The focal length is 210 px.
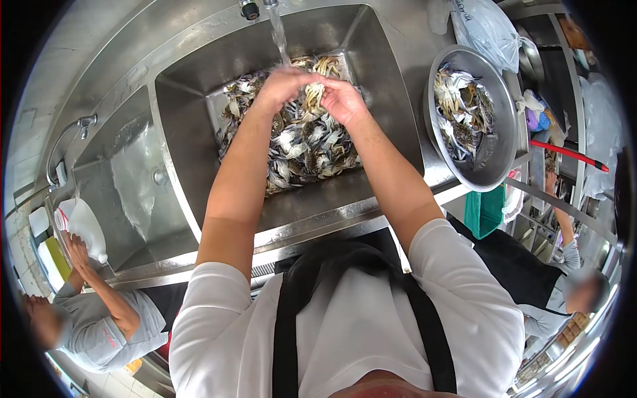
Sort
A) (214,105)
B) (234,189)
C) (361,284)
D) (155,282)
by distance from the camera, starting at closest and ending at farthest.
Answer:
(361,284) < (234,189) < (155,282) < (214,105)

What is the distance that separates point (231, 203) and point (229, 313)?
6.39 inches

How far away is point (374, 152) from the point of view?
0.36m

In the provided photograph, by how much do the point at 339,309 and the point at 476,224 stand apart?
1.19 metres

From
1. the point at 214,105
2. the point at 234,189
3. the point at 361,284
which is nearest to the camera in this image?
the point at 361,284

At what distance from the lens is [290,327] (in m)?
0.19

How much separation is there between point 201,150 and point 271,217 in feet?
1.26

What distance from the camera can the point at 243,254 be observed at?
283 millimetres

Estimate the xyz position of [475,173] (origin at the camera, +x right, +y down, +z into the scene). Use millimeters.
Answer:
(429, -73, 436)

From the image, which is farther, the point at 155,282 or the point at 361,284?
the point at 155,282

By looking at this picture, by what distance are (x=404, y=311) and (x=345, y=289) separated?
0.268 ft

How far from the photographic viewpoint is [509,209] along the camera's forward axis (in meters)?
0.91

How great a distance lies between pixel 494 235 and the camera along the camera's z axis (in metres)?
0.98

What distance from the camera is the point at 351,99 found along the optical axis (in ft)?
1.23

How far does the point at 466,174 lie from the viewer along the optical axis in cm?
44.0

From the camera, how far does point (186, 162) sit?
546 mm

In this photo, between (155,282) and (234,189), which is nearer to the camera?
(234,189)

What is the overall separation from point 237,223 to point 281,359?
0.659 feet

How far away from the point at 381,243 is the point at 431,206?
275 mm

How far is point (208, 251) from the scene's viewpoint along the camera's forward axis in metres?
0.25

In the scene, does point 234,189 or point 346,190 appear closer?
point 234,189

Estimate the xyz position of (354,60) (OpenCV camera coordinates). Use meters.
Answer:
(0.139, -0.545, 0.656)

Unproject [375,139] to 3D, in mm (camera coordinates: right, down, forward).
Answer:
(107, -113, 362)
